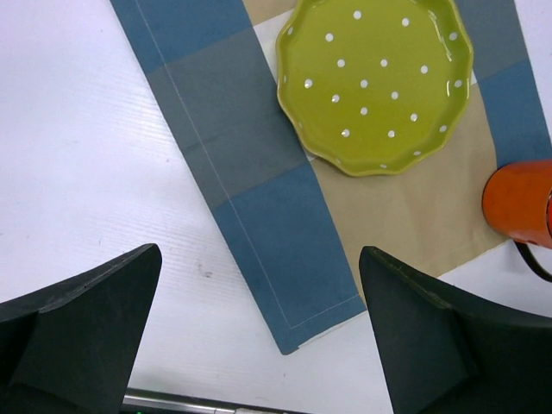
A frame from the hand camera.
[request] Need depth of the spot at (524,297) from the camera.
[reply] about 39.4 cm
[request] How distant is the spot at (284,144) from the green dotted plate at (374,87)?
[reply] about 10.5 cm
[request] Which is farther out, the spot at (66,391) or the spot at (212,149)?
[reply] the spot at (212,149)
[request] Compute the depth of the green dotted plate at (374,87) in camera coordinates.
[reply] about 32.9 cm
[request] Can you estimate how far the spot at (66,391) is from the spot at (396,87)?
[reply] about 34.7 cm
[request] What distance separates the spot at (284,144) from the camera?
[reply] about 33.0 cm
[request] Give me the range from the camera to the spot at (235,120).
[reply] about 32.1 cm
